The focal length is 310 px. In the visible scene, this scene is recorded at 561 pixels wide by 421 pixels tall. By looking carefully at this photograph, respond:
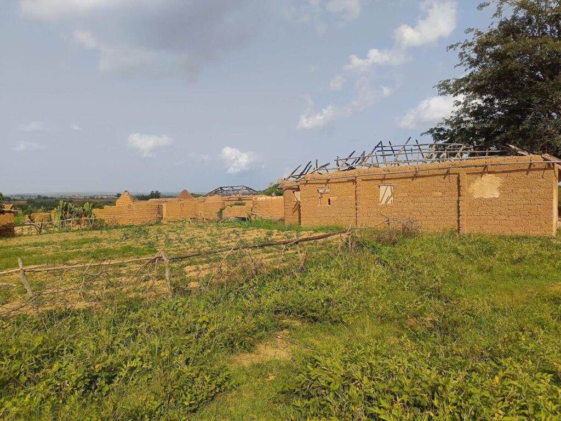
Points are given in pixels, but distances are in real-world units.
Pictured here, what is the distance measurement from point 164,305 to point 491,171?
38.8 ft

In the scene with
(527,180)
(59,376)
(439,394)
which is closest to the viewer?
(439,394)

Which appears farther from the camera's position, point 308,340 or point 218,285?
point 218,285

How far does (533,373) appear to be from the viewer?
9.59ft

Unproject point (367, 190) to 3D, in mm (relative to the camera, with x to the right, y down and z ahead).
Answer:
(3939, -901, 13773)

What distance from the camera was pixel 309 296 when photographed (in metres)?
5.30

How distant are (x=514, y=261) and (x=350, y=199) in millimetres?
7484

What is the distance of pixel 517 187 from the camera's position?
35.5ft

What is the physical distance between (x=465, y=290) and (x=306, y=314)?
3.22 metres

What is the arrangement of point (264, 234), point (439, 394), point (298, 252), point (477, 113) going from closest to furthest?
point (439, 394) < point (298, 252) < point (264, 234) < point (477, 113)

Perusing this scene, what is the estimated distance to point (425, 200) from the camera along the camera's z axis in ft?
40.8

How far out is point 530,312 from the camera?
473cm

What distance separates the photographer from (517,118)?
54.2ft

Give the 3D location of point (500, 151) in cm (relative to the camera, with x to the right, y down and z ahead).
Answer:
(902, -244, 1252)

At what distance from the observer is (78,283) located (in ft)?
21.5

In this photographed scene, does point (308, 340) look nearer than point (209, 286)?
Yes

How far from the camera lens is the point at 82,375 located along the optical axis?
3176 mm

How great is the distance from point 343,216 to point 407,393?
12.2 meters

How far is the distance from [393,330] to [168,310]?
3.41 meters

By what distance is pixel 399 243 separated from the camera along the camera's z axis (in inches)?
375

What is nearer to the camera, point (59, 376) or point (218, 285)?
point (59, 376)

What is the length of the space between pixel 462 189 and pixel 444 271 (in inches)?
243

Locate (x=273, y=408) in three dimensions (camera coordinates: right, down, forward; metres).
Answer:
(-0.07, 1.96, 3.03)
